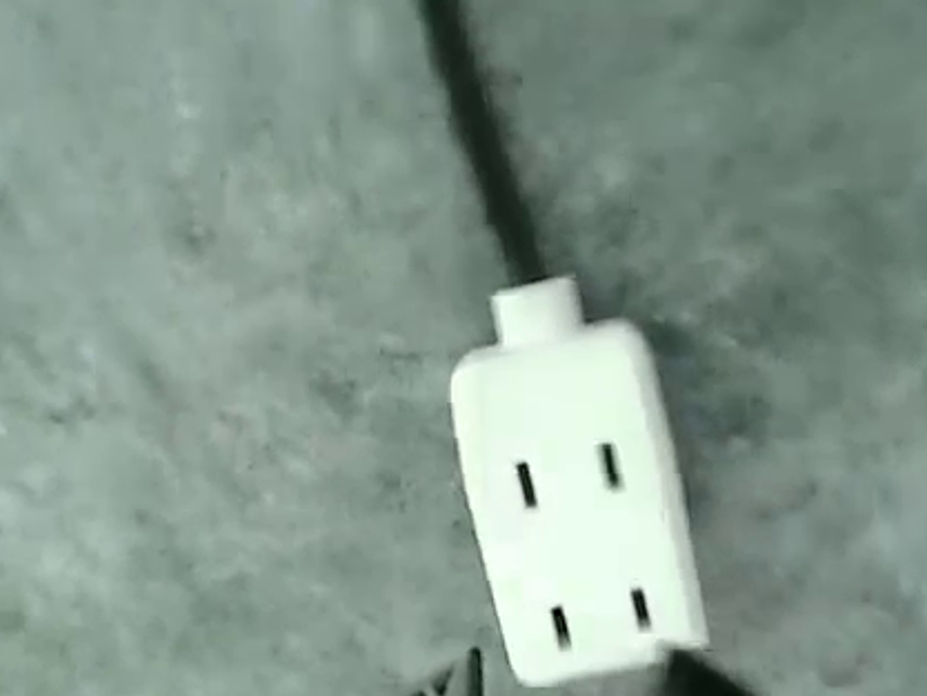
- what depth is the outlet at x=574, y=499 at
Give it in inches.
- 5.4 inches
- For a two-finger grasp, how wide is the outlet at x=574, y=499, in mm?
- 29 millimeters
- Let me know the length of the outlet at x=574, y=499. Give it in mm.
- 54 millimeters
